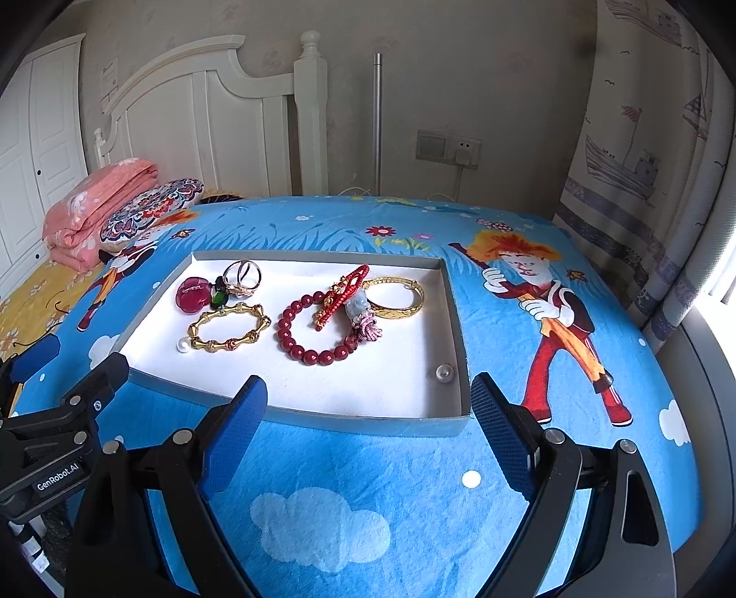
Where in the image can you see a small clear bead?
(444,373)

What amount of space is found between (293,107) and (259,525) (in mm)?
914

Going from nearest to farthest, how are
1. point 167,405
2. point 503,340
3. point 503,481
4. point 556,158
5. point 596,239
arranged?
1. point 503,481
2. point 167,405
3. point 503,340
4. point 596,239
5. point 556,158

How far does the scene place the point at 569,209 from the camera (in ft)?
1.484

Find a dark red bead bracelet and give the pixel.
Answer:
[318,331]

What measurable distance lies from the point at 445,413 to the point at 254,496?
0.462 ft

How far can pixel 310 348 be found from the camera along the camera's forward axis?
227 mm

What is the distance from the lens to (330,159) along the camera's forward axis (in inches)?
30.88

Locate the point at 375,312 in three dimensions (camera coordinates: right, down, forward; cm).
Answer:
(0.4, 0.7, 25.1)

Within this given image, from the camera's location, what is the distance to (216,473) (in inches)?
2.48

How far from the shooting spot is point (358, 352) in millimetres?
226

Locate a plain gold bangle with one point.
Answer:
(397, 301)

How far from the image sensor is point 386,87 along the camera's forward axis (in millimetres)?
605

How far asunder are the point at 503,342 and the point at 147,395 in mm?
322

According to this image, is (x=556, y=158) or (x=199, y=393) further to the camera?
(x=556, y=158)

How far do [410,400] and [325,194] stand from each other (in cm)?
77.6

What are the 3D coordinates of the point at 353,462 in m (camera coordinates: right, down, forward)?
(-0.011, 0.101, 0.160)

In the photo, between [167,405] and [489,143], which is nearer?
[167,405]

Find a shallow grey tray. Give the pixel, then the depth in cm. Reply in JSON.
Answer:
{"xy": [321, 421], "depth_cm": 16.1}

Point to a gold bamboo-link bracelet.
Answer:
(229,326)

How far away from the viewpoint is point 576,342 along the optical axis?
9.23 inches

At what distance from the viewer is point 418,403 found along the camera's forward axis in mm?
191

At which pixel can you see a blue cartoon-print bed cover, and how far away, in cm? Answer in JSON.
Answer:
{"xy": [368, 482], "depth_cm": 15.0}
